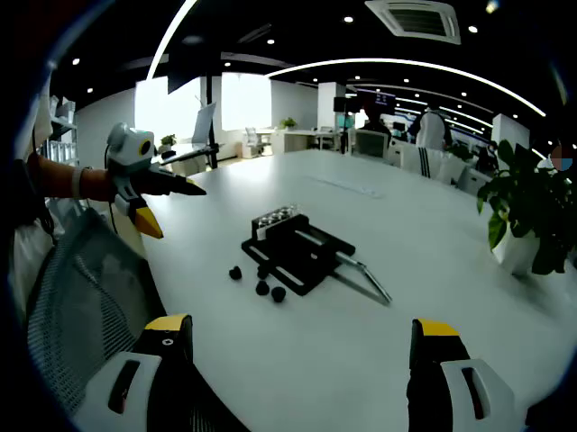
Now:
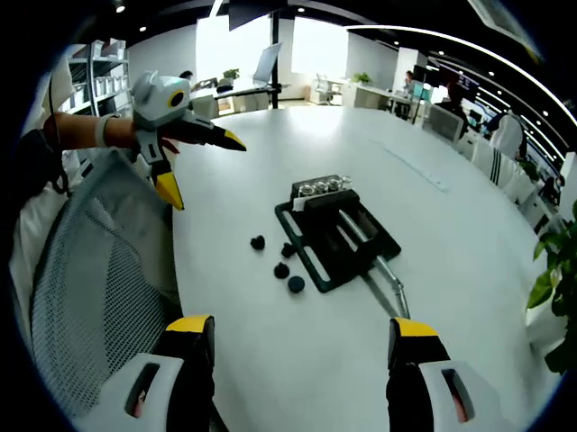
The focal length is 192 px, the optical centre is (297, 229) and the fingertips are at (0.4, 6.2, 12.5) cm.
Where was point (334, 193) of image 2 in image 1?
[286, 219]
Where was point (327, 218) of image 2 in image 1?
[287, 239]
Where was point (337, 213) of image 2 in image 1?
[294, 233]
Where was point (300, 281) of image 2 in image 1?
[281, 290]
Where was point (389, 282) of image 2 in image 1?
[354, 267]
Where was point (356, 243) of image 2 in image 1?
[316, 253]
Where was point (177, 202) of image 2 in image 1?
[156, 231]
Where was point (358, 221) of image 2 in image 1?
[313, 235]
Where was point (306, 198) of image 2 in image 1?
[266, 227]
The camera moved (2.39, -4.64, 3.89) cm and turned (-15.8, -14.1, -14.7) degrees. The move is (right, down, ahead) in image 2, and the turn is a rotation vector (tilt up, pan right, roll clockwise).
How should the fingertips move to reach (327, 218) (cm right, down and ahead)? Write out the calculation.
Match in image 1: (287, 239)
Lens distortion: small
With the camera's turn undone = (287, 239) rotated by (15.8, 14.1, 14.7) degrees = (340, 189)
Parallax in y = 189 - 218 = -29 px
Pixels from centre = 189 - 229 = -40 px
Depth = (focal length * move down - pixels from centre * move ahead) / parallax = (192 * (-4.64) - (-40) * 3.89) / (-29) = (-890.88 - (-155.6)) / (-29) = -735.28 / (-29) = 25.4 cm
Right of the camera = (x - centre x) * depth / focal length = (327 - 297) * 25.4 / 192 = 4.0 cm
Down from the camera = (y - centre y) * depth / focal length = (218 - 229) * 25.4 / 192 = -1.5 cm
Offset = (right, down, depth) - fingertips = (4.0, -1.5, 25.4) - (0.4, 6.2, 12.5) = (3.6, -7.7, 12.9) cm
Is that point where the fingertips would close? no
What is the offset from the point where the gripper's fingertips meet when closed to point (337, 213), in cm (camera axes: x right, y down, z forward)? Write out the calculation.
Match in image 1: (294, 233)
Lens distortion: small
With the camera's turn undone = (294, 233) rotated by (15.8, 14.1, 14.7) degrees = (349, 184)
Parallax in y = 184 - 213 = -29 px
Pixels from centre = 184 - 229 = -45 px
Depth = (focal length * move down - pixels from centre * move ahead) / parallax = (192 * (-4.64) - (-45) * 3.89) / (-29) = (-890.88 - (-175.05)) / (-29) = -715.83 / (-29) = 24.7 cm
Right of the camera = (x - centre x) * depth / focal length = (337 - 297) * 24.7 / 192 = 5.1 cm
Down from the camera = (y - centre y) * depth / focal length = (213 - 229) * 24.7 / 192 = -2.1 cm
Offset = (right, down, depth) - fingertips = (5.1, -2.1, 24.7) - (0.4, 6.2, 12.5) = (4.7, -8.3, 12.2) cm
Is that point where the fingertips would close? no
